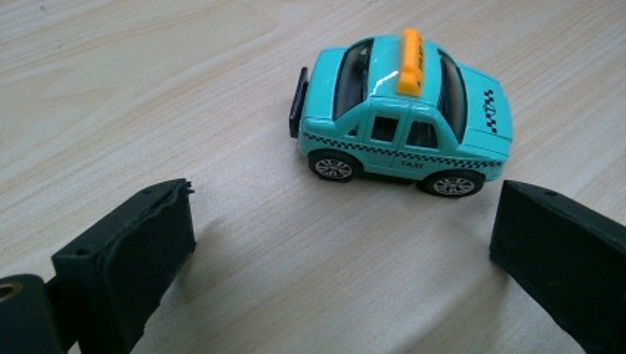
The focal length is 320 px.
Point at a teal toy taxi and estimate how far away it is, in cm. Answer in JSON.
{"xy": [400, 114], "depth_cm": 8.6}
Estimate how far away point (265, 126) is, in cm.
11.9
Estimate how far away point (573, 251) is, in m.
0.064
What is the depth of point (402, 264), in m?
0.097
